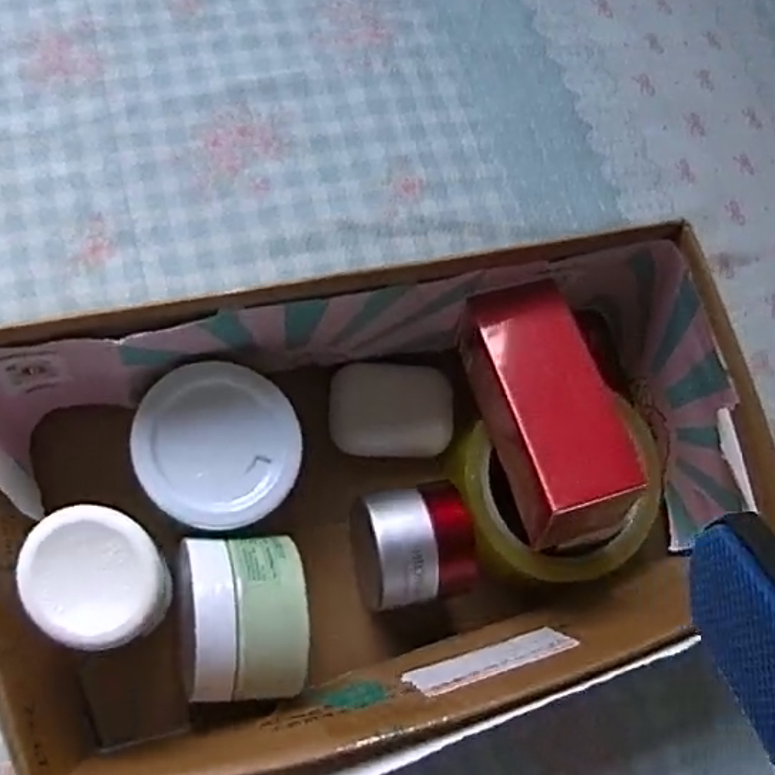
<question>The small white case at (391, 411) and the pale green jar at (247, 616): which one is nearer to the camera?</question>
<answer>The pale green jar, by the look of it.</answer>
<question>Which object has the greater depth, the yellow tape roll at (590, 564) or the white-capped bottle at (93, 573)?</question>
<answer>The yellow tape roll, by depth.</answer>
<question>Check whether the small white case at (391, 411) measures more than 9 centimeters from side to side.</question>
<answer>No</answer>
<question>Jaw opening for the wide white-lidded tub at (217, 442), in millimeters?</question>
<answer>About 68 millimeters, judging by the image.</answer>
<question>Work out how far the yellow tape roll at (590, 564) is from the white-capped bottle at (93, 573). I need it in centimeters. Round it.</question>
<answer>They're about 21 centimeters apart.</answer>
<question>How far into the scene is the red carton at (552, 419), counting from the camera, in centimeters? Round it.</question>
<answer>The camera is 32 centimeters from the red carton at (552, 419).</answer>
